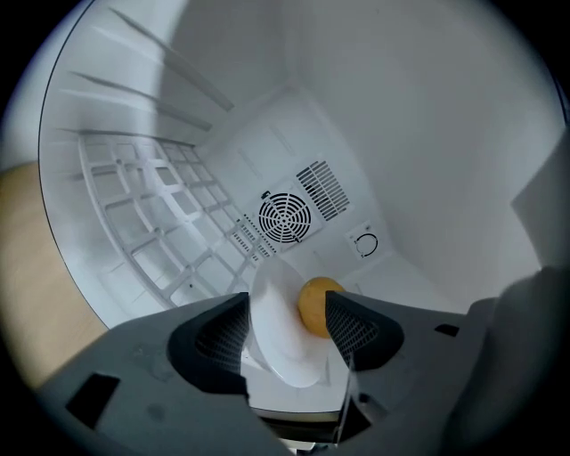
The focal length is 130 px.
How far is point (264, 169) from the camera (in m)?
0.18
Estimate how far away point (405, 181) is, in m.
0.11
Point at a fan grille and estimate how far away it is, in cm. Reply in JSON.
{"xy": [283, 214], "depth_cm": 18.9}
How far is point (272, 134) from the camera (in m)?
0.16
